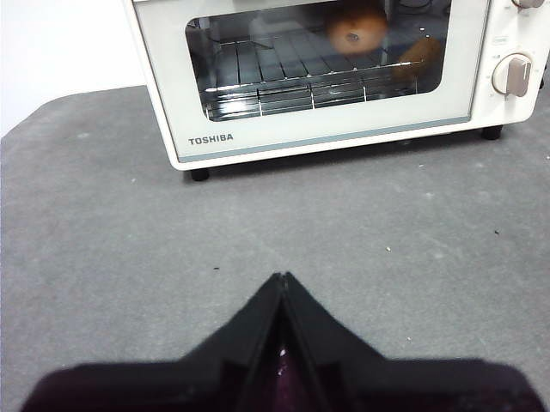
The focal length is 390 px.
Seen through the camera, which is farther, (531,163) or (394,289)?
(531,163)

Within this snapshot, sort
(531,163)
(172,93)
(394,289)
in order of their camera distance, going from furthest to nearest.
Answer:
(531,163) → (172,93) → (394,289)

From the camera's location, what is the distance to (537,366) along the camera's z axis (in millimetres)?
214

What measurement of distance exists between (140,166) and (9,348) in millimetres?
246

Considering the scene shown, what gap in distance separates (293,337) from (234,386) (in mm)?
37

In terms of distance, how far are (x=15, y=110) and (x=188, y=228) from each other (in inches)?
23.73

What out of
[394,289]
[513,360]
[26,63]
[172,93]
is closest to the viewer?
[513,360]

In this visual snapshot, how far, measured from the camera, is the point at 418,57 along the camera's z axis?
0.352 metres

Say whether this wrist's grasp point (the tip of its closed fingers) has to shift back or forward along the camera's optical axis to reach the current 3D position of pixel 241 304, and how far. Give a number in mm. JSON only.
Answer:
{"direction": "forward", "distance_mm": 152}

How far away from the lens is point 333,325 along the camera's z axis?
0.093 meters

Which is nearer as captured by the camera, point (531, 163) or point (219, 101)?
point (219, 101)

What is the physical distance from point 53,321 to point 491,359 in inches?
11.34

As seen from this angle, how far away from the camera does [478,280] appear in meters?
0.269

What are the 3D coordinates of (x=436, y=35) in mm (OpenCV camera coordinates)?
(135, -149, 342)

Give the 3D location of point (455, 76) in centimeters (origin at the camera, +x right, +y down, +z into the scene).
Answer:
(16.3, -12.1, 36.6)

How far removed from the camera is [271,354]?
99mm

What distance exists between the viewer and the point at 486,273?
27.3 centimetres

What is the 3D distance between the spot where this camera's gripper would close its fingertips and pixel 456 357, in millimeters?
152

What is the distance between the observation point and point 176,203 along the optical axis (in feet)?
1.280

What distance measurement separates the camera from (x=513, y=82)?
0.363 metres

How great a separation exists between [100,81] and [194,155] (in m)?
0.474

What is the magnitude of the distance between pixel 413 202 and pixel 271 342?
28.0 cm

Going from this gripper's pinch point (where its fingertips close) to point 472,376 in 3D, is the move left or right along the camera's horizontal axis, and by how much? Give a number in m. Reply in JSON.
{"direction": "right", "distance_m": 0.025}

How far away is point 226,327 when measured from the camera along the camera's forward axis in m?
0.093

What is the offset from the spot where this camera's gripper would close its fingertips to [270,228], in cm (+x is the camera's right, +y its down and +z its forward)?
(-1.1, -1.0, 21.7)

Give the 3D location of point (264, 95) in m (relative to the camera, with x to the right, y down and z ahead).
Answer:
(-0.016, -0.102, 0.357)
